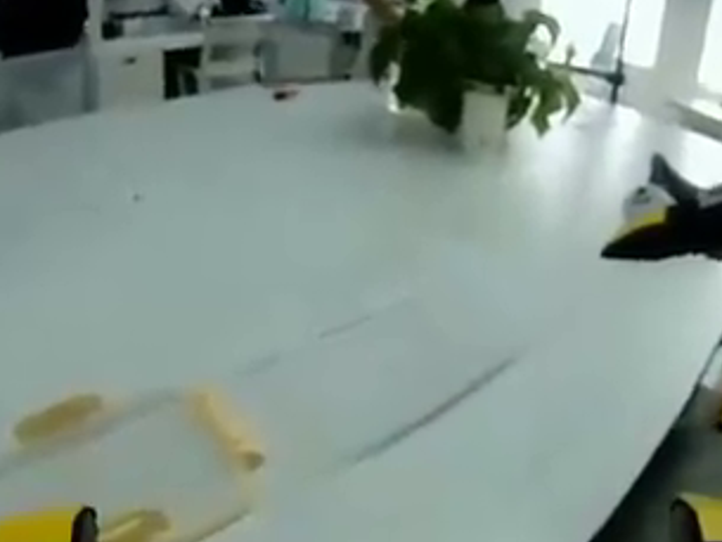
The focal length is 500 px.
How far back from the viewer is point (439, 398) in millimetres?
336

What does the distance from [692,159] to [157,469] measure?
4.631 ft

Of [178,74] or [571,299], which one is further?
[178,74]

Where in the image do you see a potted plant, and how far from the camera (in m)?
(469, 57), 0.765 m

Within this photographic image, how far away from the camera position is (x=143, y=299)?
0.408m

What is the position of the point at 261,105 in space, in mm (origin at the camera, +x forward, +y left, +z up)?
(1097, 230, 379)

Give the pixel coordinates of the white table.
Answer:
(327, 252)

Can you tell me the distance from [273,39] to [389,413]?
3.024 meters

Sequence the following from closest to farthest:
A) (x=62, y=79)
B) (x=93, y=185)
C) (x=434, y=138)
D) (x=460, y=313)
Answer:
(x=460, y=313)
(x=93, y=185)
(x=434, y=138)
(x=62, y=79)

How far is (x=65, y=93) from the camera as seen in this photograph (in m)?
1.039

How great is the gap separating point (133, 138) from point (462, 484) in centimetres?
81.1

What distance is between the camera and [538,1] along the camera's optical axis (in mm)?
5128

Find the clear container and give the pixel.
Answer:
(110, 476)

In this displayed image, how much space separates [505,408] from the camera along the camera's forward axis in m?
0.330

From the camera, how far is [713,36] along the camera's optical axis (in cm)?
397.9

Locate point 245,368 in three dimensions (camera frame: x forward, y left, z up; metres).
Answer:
(0.348, 0.083, -0.069)

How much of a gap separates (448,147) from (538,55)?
23.6cm

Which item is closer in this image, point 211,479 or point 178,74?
point 211,479

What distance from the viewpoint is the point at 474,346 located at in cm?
38.9

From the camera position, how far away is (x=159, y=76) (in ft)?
8.939
